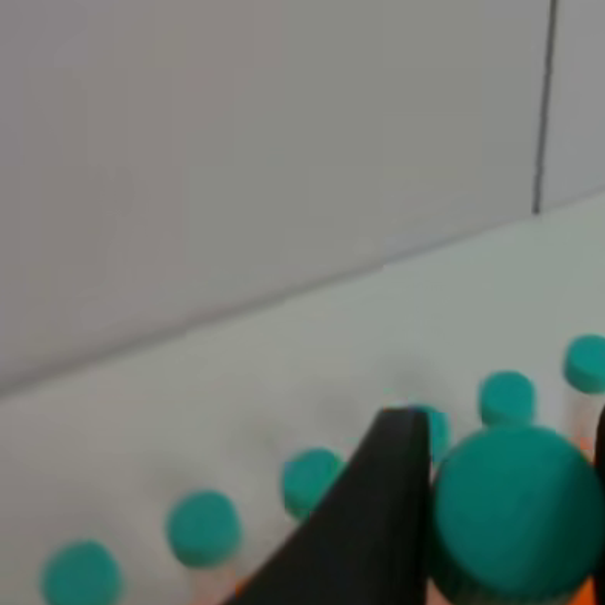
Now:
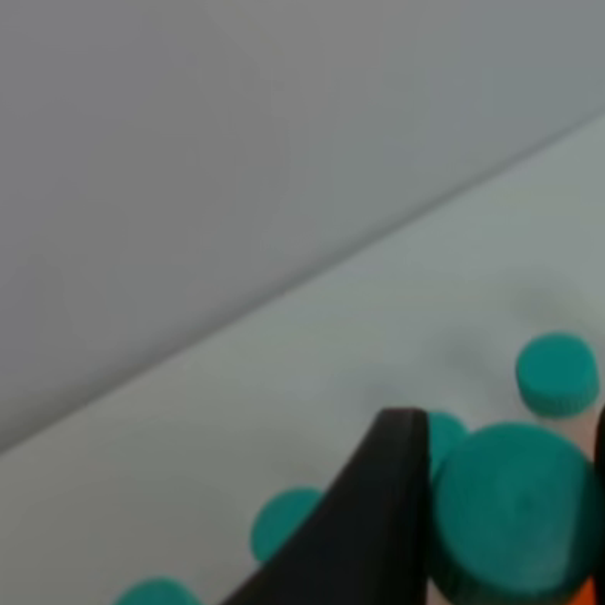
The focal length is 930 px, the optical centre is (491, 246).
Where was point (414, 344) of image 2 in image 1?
[301, 400]
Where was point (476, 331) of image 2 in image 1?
[356, 398]
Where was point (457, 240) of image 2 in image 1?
[353, 318]
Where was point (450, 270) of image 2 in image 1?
[342, 342]
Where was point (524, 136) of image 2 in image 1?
[425, 239]
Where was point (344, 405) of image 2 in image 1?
[231, 443]
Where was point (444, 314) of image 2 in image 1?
[331, 379]
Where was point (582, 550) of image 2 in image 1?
on the gripper
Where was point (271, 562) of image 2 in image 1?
on the gripper
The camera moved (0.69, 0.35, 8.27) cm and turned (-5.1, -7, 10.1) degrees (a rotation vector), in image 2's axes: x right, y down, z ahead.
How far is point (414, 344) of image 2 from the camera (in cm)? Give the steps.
In image 1: (301, 400)
Lens distortion: small
With the camera's turn undone = (301, 400) rotated by (5.1, 7, -10.1) degrees = (440, 335)
Parallax in x = 440 − 414 = 26 px
Pixels from centre = 440 − 491 = -51 px
Depth = (focal length × move right − pixels from centre × move ahead) ÷ parallax = (930 × 0.69 − (-51) × 8.27) ÷ 26 = (641.7 − (-421.77)) ÷ 26 = 1063.47 ÷ 26 = 40.9 cm
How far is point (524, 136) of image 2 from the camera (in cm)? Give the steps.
In image 1: (425, 239)
Lens distortion: small
With the camera's turn undone = (425, 239) rotated by (5.1, 7, -10.1) degrees = (531, 158)
Parallax in y = 158 − 136 = 22 px
Pixels from centre = 158 − 246 = -88 px
Depth = (focal length × move down − pixels from centre × move ahead) ÷ parallax = (930 × 0.35 − (-88) × 8.27) ÷ 22 = (325.5 − (-727.76)) ÷ 22 = 1053.26 ÷ 22 = 47.9 cm
